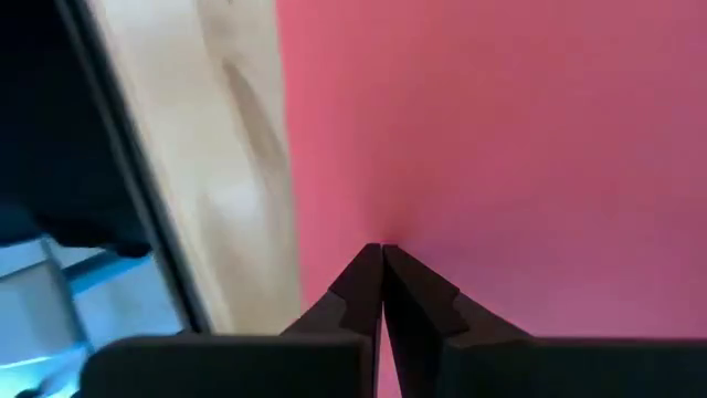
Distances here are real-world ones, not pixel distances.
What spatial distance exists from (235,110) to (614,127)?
107mm

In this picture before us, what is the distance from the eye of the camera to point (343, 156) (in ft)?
0.339

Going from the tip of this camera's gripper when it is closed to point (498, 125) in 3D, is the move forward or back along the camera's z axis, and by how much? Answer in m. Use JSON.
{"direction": "back", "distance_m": 0.024}

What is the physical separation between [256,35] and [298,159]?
4.0 cm

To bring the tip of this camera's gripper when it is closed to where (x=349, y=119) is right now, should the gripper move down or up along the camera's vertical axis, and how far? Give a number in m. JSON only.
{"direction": "up", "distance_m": 0.041}

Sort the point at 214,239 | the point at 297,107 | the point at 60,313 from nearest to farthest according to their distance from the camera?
the point at 297,107 < the point at 214,239 < the point at 60,313

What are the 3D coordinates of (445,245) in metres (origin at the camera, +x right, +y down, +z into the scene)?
(0.026, 0.013, 0.100)

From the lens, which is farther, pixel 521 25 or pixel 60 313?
pixel 60 313

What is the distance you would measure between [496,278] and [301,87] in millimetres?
76

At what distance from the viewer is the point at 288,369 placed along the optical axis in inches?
1.34

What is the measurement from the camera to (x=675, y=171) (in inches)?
2.96

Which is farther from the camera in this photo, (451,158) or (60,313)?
(60,313)

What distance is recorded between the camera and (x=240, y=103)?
119 mm

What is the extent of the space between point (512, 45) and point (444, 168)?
0.104 feet

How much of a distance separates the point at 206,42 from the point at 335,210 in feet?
0.233

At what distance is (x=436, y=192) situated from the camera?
96 mm

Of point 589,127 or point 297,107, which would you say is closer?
point 589,127

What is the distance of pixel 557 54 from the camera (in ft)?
0.254

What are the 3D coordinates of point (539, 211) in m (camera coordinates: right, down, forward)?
(0.046, 0.003, 0.088)

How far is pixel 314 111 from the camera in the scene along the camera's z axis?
0.339 ft

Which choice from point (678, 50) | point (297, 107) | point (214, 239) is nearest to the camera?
point (678, 50)

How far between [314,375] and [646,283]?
88 mm

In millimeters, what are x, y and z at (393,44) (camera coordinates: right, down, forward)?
(10, -39, 89)

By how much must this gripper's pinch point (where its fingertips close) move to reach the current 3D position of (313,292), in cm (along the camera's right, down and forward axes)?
(-2.4, 1.4, 1.7)

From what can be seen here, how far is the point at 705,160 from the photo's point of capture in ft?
0.238

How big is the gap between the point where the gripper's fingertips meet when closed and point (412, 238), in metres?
0.012

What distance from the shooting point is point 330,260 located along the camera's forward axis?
0.381 feet
